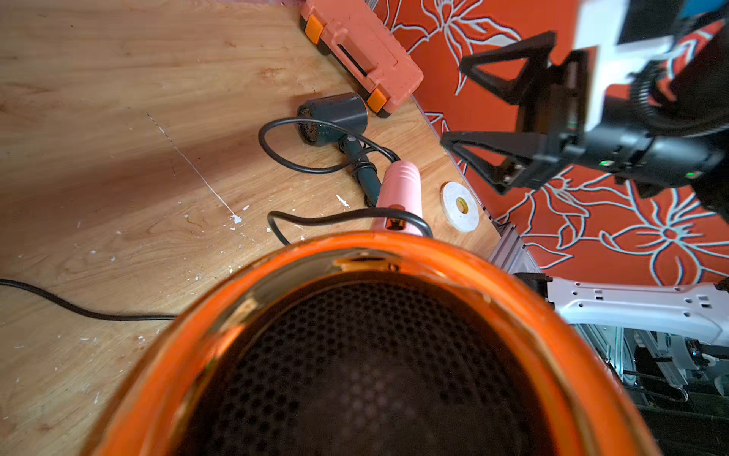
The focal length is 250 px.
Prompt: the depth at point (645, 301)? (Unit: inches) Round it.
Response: 15 inches.

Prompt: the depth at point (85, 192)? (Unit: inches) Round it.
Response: 11 inches.

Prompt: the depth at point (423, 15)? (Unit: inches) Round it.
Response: 27 inches.

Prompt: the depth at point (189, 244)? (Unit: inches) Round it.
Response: 12 inches.

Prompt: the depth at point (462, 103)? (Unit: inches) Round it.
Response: 28 inches.

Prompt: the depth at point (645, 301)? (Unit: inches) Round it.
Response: 15 inches.

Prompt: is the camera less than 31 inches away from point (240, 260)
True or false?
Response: True.

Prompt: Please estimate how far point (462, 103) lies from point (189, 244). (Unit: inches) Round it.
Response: 28 inches.

